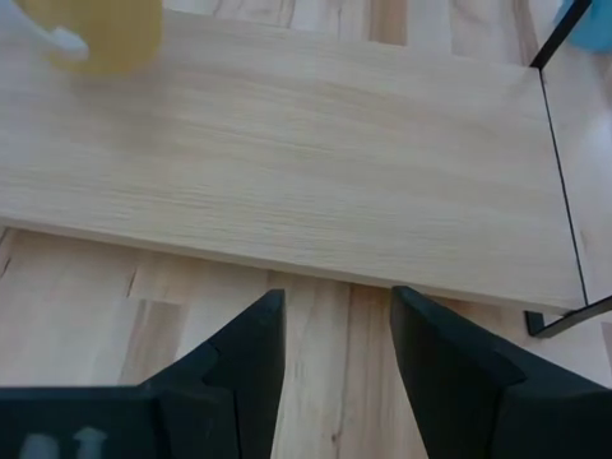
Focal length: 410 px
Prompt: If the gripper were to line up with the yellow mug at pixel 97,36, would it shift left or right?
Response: left

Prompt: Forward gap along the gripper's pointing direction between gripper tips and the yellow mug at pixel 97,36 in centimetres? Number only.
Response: 13.3

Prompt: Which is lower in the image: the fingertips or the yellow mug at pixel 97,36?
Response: the fingertips

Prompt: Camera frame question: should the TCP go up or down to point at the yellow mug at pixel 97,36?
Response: up

